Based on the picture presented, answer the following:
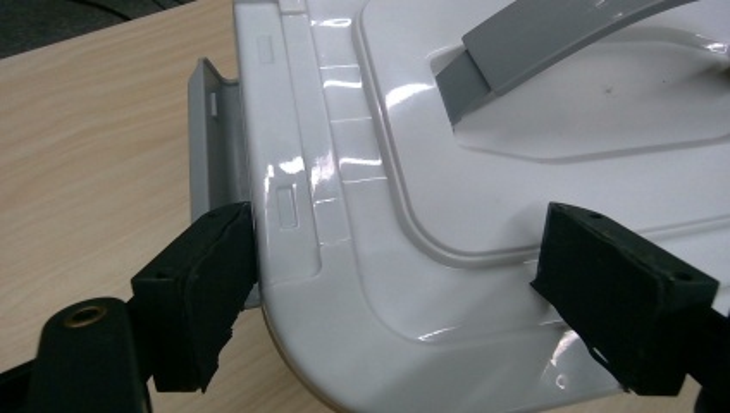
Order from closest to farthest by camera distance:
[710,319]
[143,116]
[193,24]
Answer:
[710,319]
[143,116]
[193,24]

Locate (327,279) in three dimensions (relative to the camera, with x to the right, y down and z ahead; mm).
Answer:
(-9, 18, 91)

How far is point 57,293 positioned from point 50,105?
13.1cm

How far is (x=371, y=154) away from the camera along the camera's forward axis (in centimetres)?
11.0

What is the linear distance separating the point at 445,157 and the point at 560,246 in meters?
0.04

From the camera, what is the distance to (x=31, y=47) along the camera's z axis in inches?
40.63

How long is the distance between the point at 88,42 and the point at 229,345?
0.811 ft

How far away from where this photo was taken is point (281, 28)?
0.13m

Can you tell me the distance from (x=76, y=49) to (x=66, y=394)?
0.31 metres

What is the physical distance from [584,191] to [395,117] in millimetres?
65

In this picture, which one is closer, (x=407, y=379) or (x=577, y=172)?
(x=407, y=379)

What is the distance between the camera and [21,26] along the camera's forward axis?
1.06m

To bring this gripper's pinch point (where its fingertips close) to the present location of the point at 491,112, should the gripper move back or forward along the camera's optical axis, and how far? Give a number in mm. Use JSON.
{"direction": "forward", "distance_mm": 20}

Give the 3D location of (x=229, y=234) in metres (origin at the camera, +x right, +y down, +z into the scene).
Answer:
(-0.029, 0.006, 0.081)

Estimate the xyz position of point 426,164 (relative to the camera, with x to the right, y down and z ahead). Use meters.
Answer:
(0.018, -0.013, 0.110)

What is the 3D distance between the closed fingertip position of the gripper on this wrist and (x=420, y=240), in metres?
0.02

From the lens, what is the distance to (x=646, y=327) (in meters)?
0.07

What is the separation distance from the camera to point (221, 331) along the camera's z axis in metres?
0.07

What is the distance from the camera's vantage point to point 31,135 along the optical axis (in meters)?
0.24

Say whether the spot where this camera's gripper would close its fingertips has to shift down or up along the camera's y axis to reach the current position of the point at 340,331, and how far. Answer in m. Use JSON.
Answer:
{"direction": "down", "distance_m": 0.021}

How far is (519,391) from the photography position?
8.6 cm

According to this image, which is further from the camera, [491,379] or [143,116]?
[143,116]

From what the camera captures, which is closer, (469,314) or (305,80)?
(469,314)

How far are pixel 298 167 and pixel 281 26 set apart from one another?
0.06 metres

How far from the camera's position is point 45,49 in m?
0.27

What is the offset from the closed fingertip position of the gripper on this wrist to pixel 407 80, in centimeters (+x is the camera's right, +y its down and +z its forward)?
(0.5, -5.0, 1.3)

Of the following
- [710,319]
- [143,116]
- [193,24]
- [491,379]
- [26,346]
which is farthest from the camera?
[193,24]
